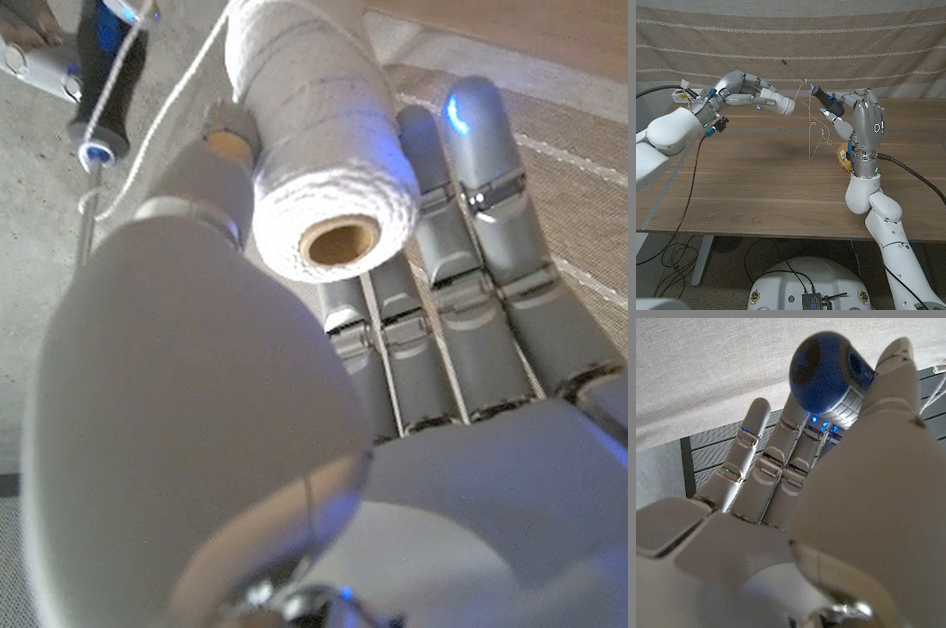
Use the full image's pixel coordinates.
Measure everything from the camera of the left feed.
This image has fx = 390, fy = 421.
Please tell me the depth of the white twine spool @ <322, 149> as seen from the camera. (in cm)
Close to 10.6 centimetres.
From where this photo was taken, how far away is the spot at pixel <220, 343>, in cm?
It's roughly 5.7 centimetres from the lens.
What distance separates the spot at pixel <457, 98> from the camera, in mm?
Approximately 111 millimetres.
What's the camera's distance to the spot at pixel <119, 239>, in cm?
Roughly 6.5 centimetres from the viewpoint.
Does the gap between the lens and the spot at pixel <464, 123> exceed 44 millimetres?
Yes.
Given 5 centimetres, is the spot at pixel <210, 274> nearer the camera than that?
No.
